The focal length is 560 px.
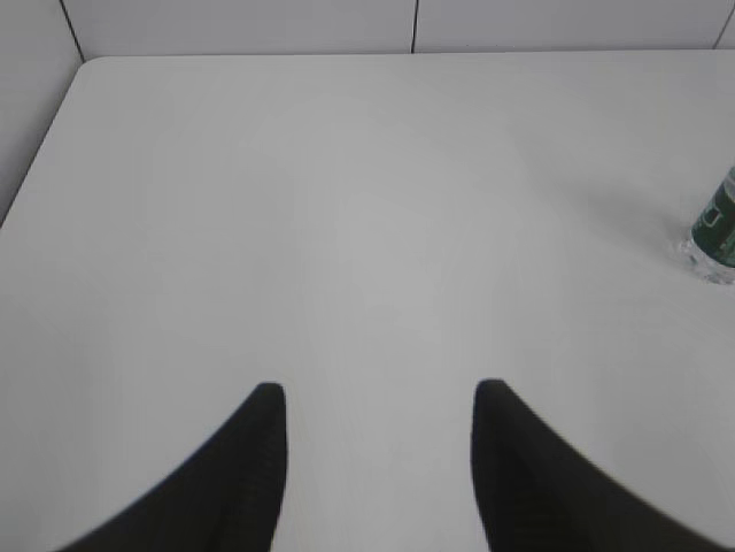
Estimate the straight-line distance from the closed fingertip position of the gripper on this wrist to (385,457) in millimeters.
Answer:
255

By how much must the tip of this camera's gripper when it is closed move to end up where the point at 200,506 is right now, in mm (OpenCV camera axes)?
(-25, -2, -44)

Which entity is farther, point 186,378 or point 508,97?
point 508,97

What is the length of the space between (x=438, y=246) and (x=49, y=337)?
12.11 inches

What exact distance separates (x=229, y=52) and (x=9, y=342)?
0.424 meters

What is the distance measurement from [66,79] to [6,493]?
474 millimetres

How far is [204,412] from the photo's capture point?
0.378m

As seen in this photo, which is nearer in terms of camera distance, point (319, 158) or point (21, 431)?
point (21, 431)

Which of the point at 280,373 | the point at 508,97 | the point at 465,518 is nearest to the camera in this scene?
the point at 465,518

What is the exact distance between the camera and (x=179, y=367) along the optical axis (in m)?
0.401

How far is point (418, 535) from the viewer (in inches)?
12.87

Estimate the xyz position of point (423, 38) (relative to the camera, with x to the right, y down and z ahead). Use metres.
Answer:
(0.068, -0.266, 0.691)

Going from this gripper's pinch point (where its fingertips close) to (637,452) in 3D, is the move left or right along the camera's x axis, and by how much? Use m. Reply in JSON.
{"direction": "right", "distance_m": 0.168}

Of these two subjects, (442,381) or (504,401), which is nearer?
(504,401)

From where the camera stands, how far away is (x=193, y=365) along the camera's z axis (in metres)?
0.402

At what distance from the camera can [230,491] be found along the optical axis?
0.080 m

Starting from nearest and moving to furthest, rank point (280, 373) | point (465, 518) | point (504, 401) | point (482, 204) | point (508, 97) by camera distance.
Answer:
point (504, 401)
point (465, 518)
point (280, 373)
point (482, 204)
point (508, 97)

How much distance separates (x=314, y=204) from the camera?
51.8 centimetres

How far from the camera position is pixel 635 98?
2.102 ft

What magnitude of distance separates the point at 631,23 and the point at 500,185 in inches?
12.90

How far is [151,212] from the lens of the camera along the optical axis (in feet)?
1.670

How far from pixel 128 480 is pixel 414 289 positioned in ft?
0.779

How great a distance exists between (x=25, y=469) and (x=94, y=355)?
84mm

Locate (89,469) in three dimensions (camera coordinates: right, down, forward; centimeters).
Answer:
(-17.2, 13.1, 35.1)

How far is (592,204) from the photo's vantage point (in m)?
0.520

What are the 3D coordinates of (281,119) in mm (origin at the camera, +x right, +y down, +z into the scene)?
(-92, -149, 611)

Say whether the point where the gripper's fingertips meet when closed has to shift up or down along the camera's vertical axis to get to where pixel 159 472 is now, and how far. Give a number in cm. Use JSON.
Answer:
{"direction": "down", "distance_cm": 9.7}
